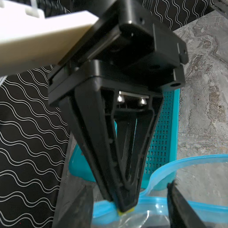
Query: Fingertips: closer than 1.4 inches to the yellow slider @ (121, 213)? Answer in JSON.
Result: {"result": true}
